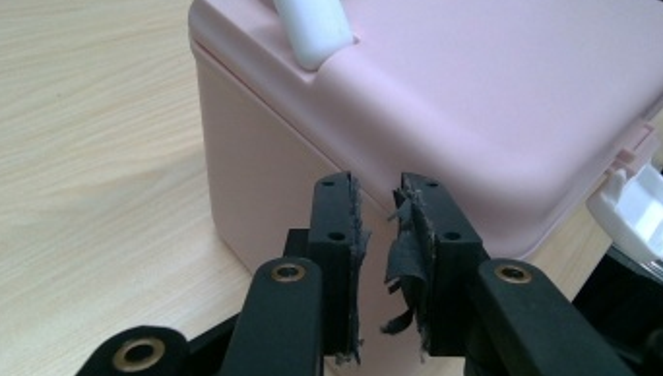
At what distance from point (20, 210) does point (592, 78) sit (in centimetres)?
29.5

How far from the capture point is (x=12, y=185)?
0.26m

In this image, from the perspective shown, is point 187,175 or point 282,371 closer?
point 282,371

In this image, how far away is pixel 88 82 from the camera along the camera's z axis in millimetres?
341

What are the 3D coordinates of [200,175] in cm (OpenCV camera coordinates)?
(-8.9, -0.9, 28.9)

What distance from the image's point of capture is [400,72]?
0.12m

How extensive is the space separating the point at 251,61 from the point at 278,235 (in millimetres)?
79

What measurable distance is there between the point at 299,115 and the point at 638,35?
0.14 m

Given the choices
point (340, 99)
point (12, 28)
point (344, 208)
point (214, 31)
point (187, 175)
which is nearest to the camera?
point (344, 208)

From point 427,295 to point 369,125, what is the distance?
53mm

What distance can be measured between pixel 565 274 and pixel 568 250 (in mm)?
22

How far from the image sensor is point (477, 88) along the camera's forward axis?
4.84 inches

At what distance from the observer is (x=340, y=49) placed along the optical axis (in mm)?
125

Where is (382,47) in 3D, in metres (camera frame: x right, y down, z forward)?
(0.016, -0.043, 0.130)

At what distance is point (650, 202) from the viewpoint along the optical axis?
0.17 metres

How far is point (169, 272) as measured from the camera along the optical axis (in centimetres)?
23.6

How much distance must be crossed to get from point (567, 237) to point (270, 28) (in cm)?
25.9

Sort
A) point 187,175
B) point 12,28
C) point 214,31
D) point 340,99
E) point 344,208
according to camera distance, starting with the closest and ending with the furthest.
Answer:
point 344,208
point 340,99
point 214,31
point 187,175
point 12,28

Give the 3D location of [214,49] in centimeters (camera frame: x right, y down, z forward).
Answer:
(-4.4, -5.2, 15.8)

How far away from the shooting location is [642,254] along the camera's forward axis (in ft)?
0.53

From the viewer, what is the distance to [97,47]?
0.38 metres

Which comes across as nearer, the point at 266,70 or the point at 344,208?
the point at 344,208

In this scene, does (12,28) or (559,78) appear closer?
(559,78)
